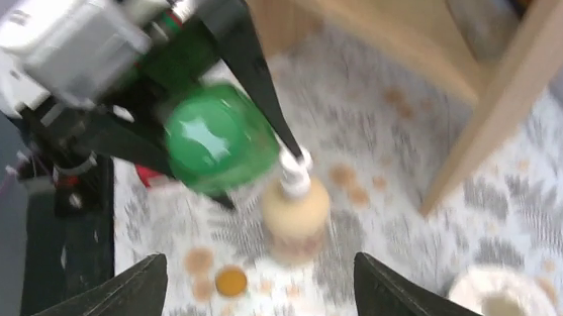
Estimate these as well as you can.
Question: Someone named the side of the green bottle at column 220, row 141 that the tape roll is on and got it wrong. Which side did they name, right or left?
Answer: left

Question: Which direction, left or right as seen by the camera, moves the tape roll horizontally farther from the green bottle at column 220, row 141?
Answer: right

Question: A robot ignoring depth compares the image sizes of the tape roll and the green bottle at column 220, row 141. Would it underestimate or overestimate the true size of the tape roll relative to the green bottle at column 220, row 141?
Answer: underestimate

